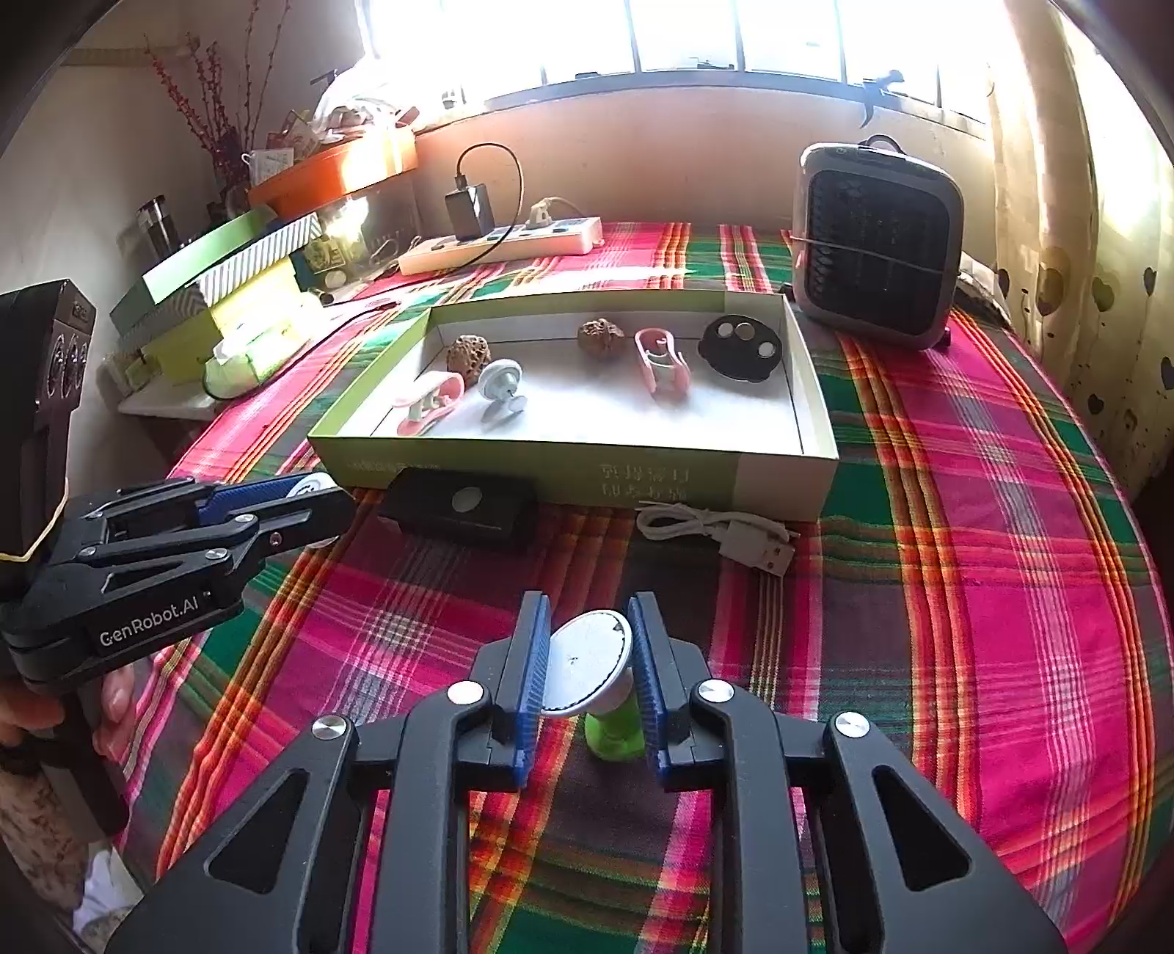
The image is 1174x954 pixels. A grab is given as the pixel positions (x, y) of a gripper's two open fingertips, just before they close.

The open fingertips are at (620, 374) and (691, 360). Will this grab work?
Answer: Yes

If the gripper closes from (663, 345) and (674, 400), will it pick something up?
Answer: Yes

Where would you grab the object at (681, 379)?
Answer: [[623, 374], [692, 363]]

